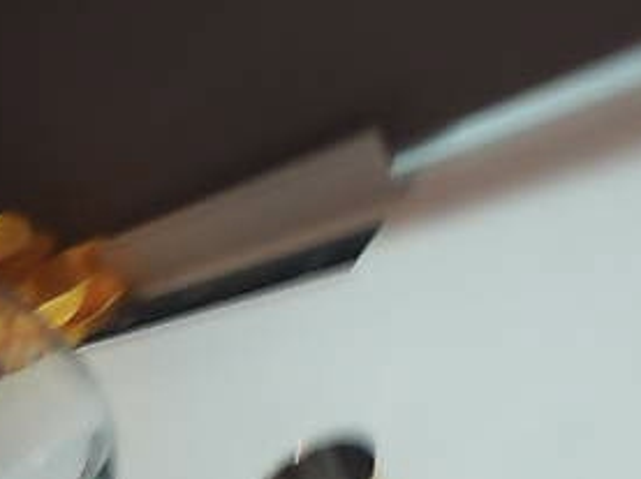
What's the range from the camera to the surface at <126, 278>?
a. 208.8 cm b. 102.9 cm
b
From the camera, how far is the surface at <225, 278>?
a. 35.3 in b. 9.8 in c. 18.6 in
a
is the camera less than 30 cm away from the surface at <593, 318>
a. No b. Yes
a
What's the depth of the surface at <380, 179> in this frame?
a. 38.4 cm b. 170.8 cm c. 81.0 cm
c
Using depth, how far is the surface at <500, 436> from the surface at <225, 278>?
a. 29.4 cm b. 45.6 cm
b
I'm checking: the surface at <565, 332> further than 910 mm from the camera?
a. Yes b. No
b
